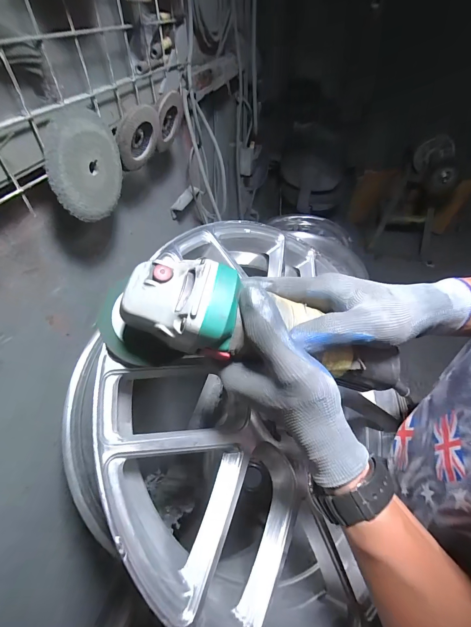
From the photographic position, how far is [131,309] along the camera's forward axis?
21.8 centimetres

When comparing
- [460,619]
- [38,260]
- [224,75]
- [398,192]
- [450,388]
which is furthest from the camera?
[398,192]

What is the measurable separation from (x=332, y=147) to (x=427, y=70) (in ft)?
1.65

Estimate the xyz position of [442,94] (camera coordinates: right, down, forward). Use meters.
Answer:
(0.885, -0.934, 1.227)

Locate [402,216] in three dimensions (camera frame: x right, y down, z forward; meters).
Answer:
(1.068, -0.619, 1.835)

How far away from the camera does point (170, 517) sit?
0.46 metres

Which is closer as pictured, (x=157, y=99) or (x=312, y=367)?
(x=312, y=367)

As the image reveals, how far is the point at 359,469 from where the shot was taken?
21.0cm

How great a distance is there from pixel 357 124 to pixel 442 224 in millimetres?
976

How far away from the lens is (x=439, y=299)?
9.61 inches

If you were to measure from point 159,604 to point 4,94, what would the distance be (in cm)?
48.1

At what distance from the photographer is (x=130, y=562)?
225 mm

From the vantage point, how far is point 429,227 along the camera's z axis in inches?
71.88

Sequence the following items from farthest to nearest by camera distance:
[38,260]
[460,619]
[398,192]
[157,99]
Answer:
[398,192] → [157,99] → [38,260] → [460,619]

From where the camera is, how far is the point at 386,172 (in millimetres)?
1617

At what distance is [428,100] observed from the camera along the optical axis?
4.050 feet

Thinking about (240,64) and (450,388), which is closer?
(450,388)

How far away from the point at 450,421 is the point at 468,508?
8.0 cm

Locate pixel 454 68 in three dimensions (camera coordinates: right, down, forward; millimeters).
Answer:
(806, -904, 1058)

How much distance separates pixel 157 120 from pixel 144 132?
2.9 cm

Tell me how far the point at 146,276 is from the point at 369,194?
1.87m

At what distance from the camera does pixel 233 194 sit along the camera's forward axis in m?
1.35
